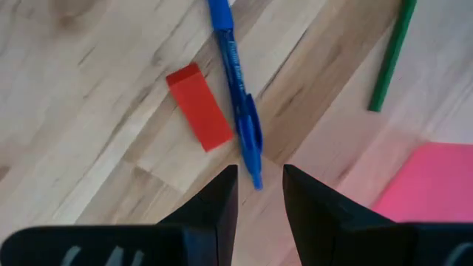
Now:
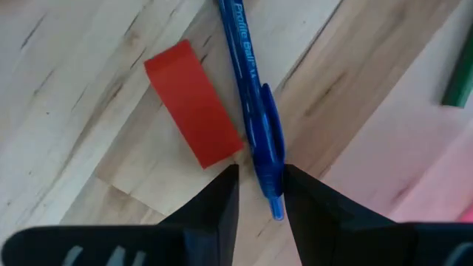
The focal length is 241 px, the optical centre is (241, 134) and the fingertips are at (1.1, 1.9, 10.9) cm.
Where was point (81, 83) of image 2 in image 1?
[118, 91]
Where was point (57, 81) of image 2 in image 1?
[101, 90]
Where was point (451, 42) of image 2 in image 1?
[372, 69]
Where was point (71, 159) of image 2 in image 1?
[107, 146]
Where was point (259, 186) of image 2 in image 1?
[244, 165]
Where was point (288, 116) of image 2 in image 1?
[264, 116]
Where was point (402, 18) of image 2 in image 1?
[339, 53]
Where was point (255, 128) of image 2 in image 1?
[242, 125]
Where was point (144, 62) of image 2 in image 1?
[165, 77]
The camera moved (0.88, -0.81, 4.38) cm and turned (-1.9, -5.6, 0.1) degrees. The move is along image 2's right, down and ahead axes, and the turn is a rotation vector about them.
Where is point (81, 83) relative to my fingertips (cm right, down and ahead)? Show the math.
In image 1: (118, 91)
Lens distortion: small
Corrected for the turn = (118, 91) rotated by (1.9, 5.6, -0.1) degrees = (146, 85)
Shift in x = 146 - 81 = 65 px
Pixels from centre = 146 - 241 = -95 px
Depth = (focal length * move right - pixels from centre * move ahead) / shift = (241 * 0.88 - (-95) * 4.38) / 65 = (212.08 - (-416.1)) / 65 = 628.18 / 65 = 9.7 cm
Right of the camera = (x - centre x) * depth / focal length = (81 - 241) * 9.7 / 241 = -6.4 cm
Down from the camera = (y - centre y) * depth / focal length = (83 - 134) * 9.7 / 241 = -2.1 cm
Offset = (right, down, depth) - fingertips = (-6.4, -2.1, 9.7) - (1.1, 1.9, 10.9) = (-7.5, -4.0, -1.2) cm
Would closing now pinch that exact spot? no
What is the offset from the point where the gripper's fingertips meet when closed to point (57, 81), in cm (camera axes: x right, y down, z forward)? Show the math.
In image 1: (101, 90)
Lens distortion: small
Corrected for the turn = (101, 90) rotated by (1.9, 5.6, -0.1) degrees = (130, 84)
Shift in x = 130 - 57 = 73 px
Pixels from centre = 130 - 241 = -111 px
Depth = (focal length * move right - pixels from centre * move ahead) / shift = (241 * 0.88 - (-111) * 4.38) / 73 = (212.08 - (-486.18)) / 73 = 698.26 / 73 = 9.6 cm
Right of the camera = (x - centre x) * depth / focal length = (57 - 241) * 9.6 / 241 = -7.3 cm
Down from the camera = (y - centre y) * depth / focal length = (81 - 134) * 9.6 / 241 = -2.1 cm
Offset = (right, down, depth) - fingertips = (-7.3, -2.1, 9.6) - (1.1, 1.9, 10.9) = (-8.4, -4.0, -1.3) cm
Would closing now pinch that exact spot? no
